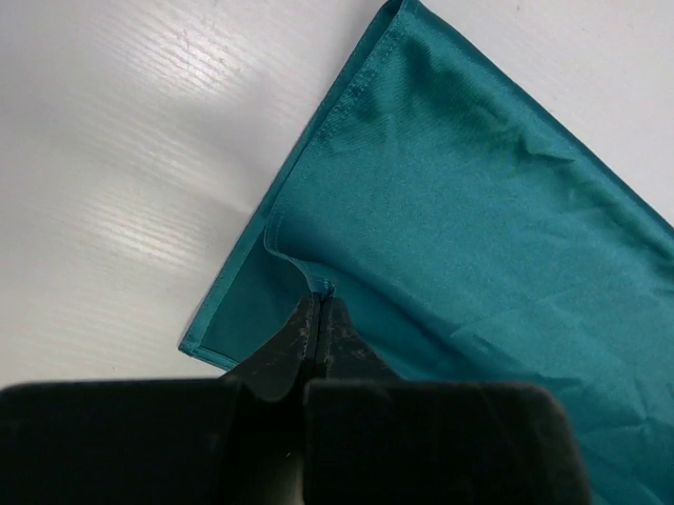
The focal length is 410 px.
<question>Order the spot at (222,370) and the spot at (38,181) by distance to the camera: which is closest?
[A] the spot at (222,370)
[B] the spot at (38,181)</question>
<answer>B</answer>
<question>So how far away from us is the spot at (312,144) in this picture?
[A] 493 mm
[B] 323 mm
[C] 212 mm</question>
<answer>C</answer>
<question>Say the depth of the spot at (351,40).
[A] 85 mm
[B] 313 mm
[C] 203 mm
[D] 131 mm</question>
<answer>C</answer>
